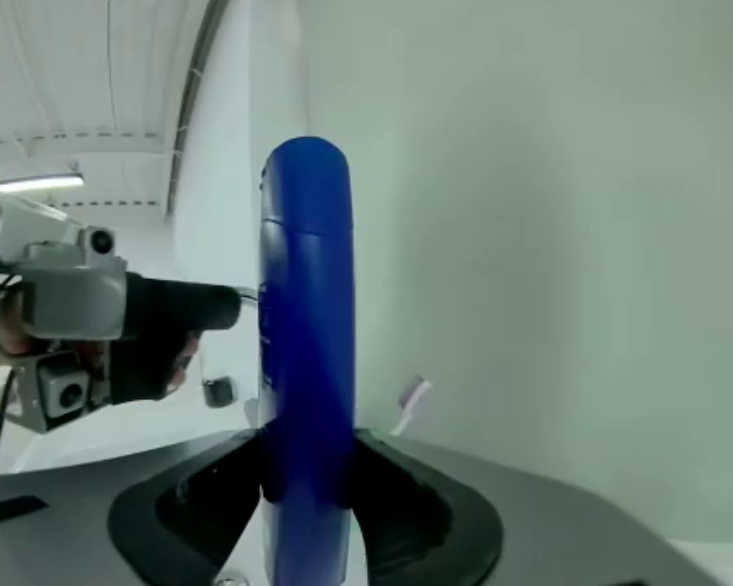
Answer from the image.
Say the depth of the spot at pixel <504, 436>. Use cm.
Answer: 34
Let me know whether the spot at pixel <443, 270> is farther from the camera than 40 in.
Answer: no
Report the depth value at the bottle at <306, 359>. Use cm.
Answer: 7
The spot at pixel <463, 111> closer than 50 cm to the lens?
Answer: yes
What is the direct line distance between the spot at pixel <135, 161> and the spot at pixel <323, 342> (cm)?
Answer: 362
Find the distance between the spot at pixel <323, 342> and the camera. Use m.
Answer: 0.08
